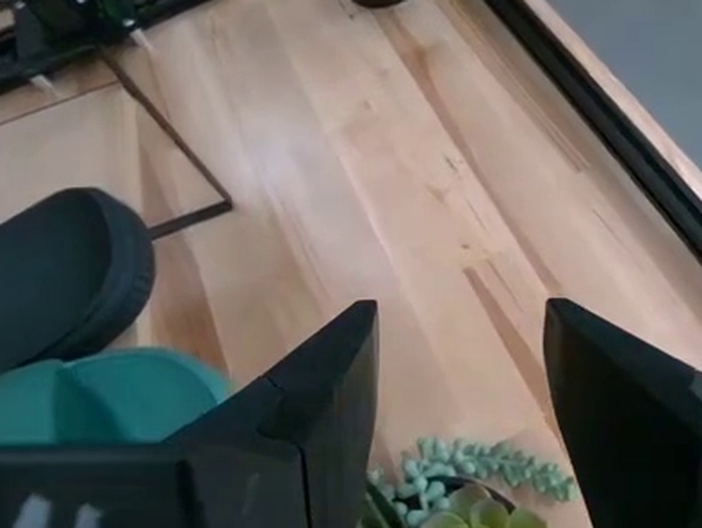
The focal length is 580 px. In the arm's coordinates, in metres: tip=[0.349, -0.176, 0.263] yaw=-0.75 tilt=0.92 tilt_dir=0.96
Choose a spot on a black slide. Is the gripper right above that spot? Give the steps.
Black slide: at (29, 295)
Spot straight below the gripper: (511, 496)
Offset right in the image ≈ -0.197 m
Offset up in the image ≈ 0.061 m
Image right, in the arm's axes = (cos(yaw), sin(yaw)) = (cos(-0.75), sin(-0.75)) = (0.732, -0.682)
Image up, in the arm's axes = (-sin(yaw), cos(yaw)) = (0.682, 0.732)
Move = offset right * image right + offset up * image up = -0.197 * (0.732, -0.682) + 0.061 * (0.682, 0.732) = (-0.103, 0.179) m
Goal = tip + move = (0.349, -0.176) + (-0.103, 0.179) = (0.246, 0.003) m
Length of the move = sqrt((-0.103)^2 + 0.179^2) = 0.207 m
Lined up (within 0.02 m)? 0.207 >= 0.02, so no
